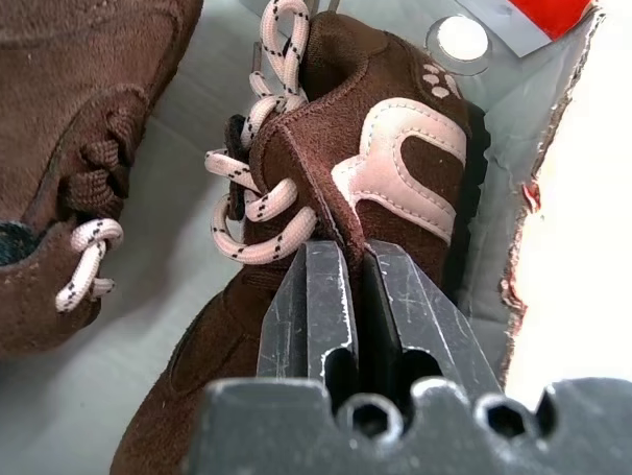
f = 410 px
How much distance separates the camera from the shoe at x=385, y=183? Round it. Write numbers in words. eleven centimetres
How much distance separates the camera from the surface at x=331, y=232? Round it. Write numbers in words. nine centimetres
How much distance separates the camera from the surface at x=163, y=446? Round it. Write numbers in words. ten centimetres
